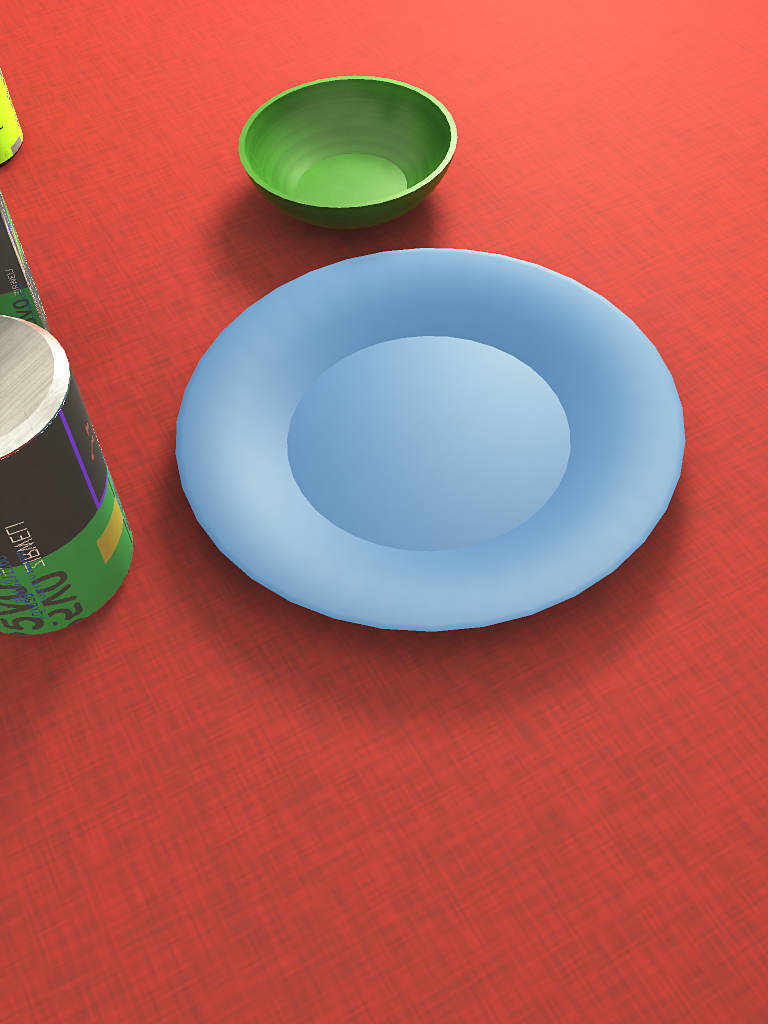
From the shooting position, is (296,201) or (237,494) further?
(296,201)

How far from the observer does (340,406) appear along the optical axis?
0.519 metres

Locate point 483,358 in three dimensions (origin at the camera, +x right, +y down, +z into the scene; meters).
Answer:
(0.046, -0.071, 0.534)

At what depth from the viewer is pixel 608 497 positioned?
18.57 inches

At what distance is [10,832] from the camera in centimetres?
40.8

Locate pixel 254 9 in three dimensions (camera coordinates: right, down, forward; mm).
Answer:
(-83, -322, 736)

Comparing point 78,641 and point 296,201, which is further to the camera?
point 296,201

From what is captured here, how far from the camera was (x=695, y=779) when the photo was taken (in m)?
0.409

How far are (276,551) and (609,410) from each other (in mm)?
160

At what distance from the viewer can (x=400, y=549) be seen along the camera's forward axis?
47.0 centimetres

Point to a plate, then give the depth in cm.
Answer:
[430,439], 50.5 cm

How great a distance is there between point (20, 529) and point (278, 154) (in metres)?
0.303

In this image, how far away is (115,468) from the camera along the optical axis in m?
0.508

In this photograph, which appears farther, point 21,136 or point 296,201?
point 21,136

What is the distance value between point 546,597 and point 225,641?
0.127 meters

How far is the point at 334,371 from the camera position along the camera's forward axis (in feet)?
1.748

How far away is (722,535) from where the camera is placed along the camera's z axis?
0.472 m

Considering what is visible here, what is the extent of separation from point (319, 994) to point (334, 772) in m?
0.077
